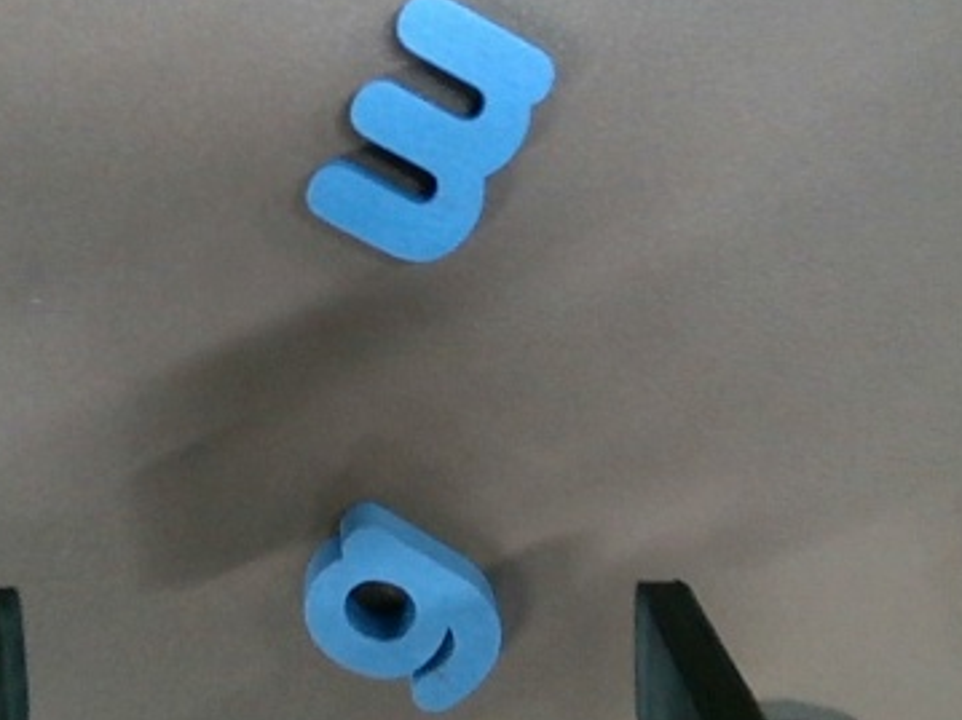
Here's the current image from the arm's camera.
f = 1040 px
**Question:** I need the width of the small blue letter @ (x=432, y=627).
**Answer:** Around 3.4 centimeters, I'd say.

